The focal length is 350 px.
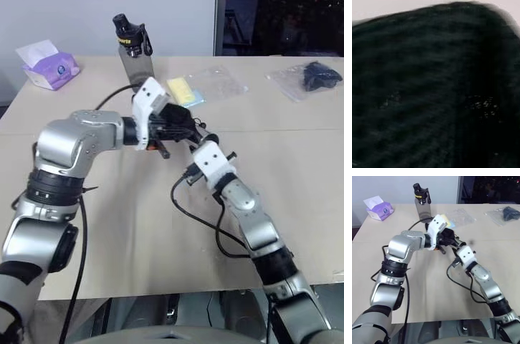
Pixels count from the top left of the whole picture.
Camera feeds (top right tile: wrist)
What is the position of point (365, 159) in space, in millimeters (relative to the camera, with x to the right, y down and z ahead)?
(-12, 14, 63)

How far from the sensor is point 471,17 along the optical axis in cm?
7.9

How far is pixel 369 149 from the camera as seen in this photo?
0.064 meters

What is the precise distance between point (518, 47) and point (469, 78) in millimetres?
13

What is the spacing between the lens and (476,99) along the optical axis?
0.261ft

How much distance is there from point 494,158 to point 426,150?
0.045ft

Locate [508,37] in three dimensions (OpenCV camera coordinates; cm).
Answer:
(1.7, -1.1, 7.8)

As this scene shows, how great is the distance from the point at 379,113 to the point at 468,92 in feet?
0.072

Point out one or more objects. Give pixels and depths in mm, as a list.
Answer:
- black drawstring pouch (355, 163): 63 mm

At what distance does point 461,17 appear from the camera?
7.7 centimetres

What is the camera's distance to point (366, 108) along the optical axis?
0.214 ft

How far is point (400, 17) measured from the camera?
0.073m

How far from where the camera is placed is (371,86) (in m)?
0.066

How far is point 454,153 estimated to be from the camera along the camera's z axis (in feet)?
0.242
